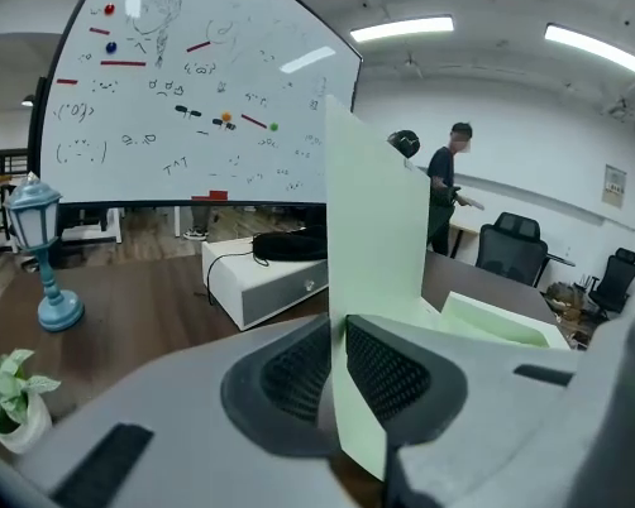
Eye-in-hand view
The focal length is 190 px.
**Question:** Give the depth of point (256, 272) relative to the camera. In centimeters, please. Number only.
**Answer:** 26.4

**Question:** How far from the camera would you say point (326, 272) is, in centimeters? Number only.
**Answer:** 36.7

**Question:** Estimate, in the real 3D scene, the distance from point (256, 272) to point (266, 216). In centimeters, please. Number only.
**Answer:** 368.7

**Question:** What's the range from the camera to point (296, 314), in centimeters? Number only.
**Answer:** 30.7

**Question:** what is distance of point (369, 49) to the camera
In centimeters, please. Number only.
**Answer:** 200.6

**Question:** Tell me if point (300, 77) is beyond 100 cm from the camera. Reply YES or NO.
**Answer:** NO

